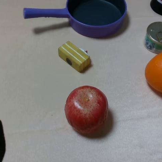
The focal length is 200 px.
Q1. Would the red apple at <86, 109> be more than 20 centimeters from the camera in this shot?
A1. yes

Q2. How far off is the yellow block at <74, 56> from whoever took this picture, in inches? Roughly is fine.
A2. 17 inches

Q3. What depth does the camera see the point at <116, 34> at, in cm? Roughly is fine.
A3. 49 centimeters

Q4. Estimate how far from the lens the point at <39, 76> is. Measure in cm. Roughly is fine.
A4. 42 centimeters

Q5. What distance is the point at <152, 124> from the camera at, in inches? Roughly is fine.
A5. 15 inches

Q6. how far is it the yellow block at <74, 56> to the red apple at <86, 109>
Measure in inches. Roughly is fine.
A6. 6 inches

